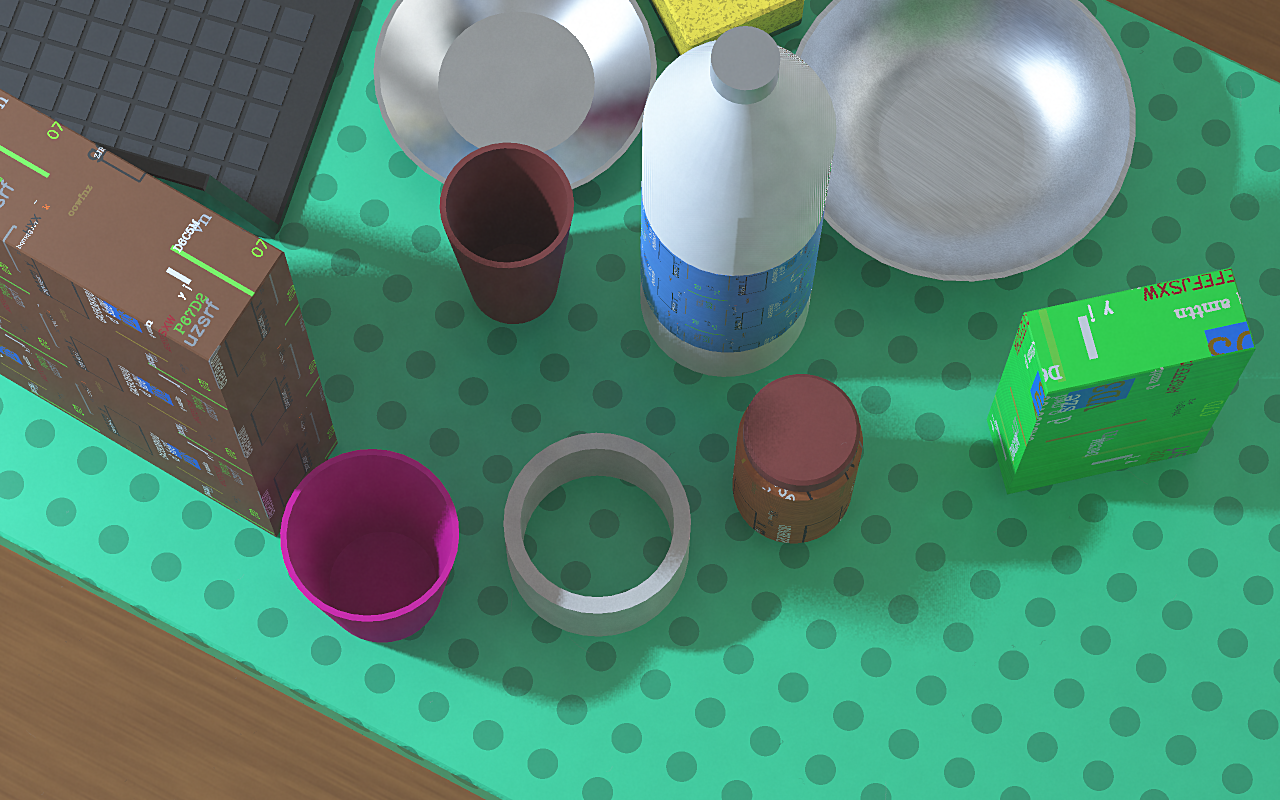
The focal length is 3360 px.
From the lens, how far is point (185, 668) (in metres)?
2.63

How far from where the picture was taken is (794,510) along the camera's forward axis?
1.64 m

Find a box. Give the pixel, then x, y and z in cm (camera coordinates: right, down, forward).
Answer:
(1118, 379), at (22.1, -0.9, 155.6)

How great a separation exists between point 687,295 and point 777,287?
0.04 m

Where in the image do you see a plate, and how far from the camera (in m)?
(515, 79), 1.777 m

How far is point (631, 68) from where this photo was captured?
176.6cm

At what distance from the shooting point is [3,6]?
177.9 cm

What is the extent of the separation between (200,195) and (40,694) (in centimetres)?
110.8

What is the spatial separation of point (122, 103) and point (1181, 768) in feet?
2.11

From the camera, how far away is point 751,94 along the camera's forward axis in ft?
4.76

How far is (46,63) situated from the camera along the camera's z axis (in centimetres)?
176.9

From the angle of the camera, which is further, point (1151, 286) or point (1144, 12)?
point (1144, 12)

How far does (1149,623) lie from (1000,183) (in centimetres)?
24.5

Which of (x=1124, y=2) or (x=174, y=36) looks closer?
(x=174, y=36)

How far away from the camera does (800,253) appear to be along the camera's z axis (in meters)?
1.59

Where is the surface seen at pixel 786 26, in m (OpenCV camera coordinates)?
(0.078, -0.198, 1.786)

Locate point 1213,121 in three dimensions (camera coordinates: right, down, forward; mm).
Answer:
(303, -147, 1776)

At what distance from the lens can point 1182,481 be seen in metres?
1.72

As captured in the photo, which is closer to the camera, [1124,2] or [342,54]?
[342,54]
